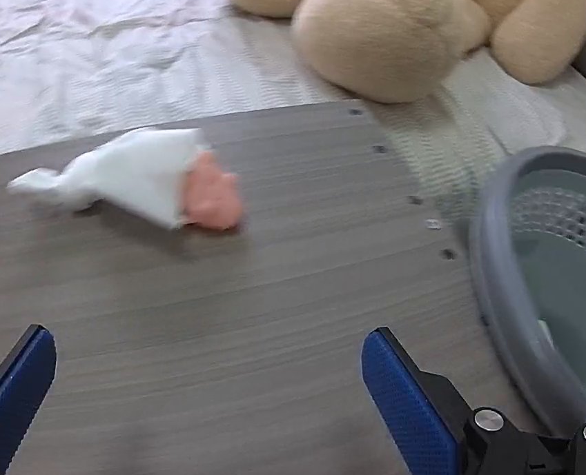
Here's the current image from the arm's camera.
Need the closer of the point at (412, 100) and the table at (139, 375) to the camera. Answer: table at (139, 375)
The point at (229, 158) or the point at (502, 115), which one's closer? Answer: point at (229, 158)
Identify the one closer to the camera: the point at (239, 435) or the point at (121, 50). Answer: point at (239, 435)
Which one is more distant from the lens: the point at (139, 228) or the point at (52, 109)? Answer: point at (52, 109)
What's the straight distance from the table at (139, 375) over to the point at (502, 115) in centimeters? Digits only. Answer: 61.9
